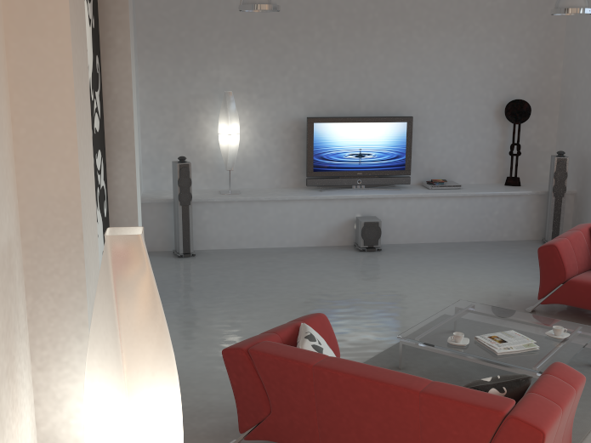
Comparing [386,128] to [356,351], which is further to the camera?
[386,128]

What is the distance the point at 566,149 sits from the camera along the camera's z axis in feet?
32.6

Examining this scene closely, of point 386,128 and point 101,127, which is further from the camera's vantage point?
point 386,128

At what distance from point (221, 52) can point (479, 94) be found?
3397mm

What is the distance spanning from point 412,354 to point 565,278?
1.74 m

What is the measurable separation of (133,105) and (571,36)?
22.0 feet

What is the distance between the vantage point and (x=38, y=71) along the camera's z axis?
7.77 feet

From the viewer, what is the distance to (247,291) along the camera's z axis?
24.9 ft

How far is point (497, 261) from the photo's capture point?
8765 millimetres

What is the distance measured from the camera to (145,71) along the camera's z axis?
926 centimetres

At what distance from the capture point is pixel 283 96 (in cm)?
956

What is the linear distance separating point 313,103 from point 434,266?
267 centimetres

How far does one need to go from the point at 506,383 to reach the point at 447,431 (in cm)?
44

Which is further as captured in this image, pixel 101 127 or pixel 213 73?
pixel 213 73

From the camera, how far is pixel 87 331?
8.42 feet

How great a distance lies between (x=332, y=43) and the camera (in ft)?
31.2

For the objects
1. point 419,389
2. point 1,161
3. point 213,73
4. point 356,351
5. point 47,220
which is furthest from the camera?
point 213,73

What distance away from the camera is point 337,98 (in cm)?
967

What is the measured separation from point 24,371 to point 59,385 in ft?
0.56

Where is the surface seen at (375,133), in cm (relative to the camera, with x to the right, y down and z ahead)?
(101, -112, 959)

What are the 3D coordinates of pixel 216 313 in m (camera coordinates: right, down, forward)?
(-0.73, 0.85, 6.92)

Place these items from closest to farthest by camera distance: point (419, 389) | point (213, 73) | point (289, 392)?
1. point (419, 389)
2. point (289, 392)
3. point (213, 73)

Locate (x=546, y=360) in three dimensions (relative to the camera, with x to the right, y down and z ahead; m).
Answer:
(1.70, 0.95, 5.12)
